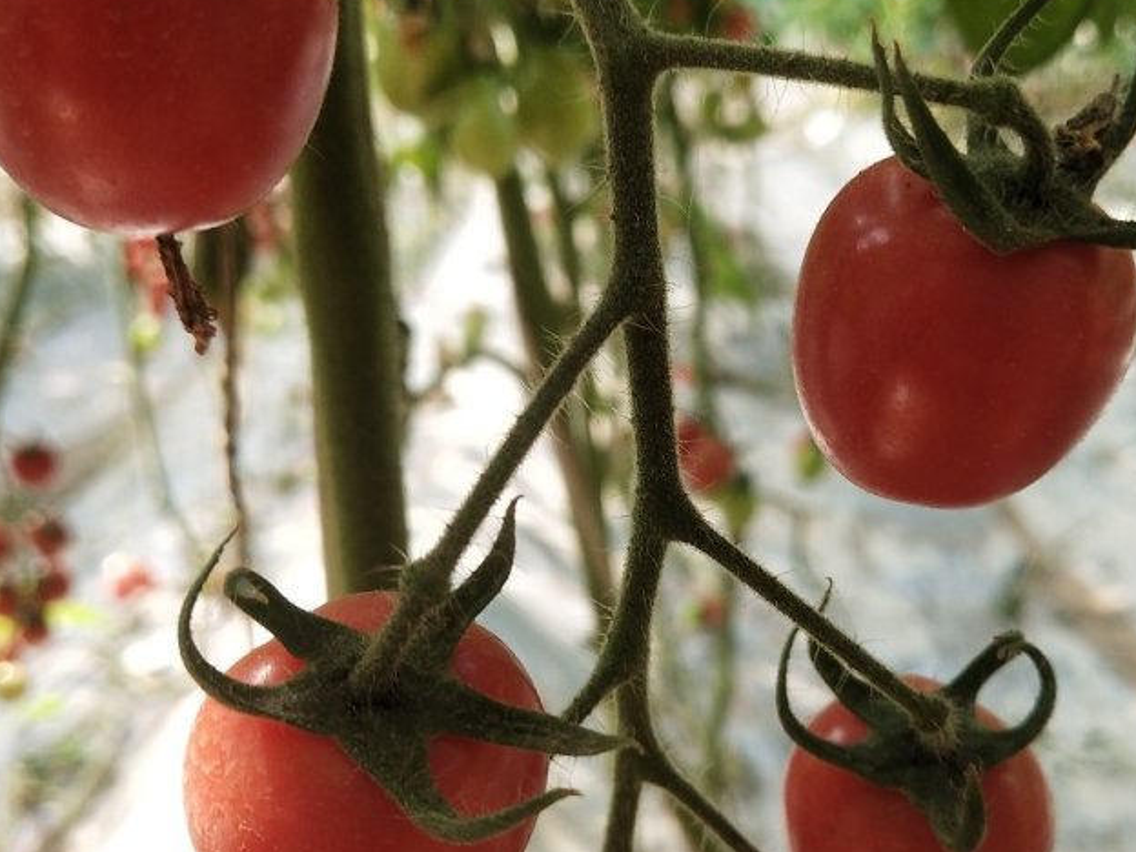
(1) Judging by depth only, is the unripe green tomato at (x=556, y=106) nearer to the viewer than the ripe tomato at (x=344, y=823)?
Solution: No
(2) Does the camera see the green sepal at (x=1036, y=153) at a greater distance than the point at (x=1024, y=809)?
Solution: No
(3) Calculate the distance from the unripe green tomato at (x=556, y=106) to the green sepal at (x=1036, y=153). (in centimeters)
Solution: Around 24.0 cm
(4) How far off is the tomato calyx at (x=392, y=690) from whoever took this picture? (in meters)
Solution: Around 0.173 m
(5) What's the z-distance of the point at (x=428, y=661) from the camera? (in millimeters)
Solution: Around 172 mm
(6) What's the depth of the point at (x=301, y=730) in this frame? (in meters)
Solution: Around 0.176 m
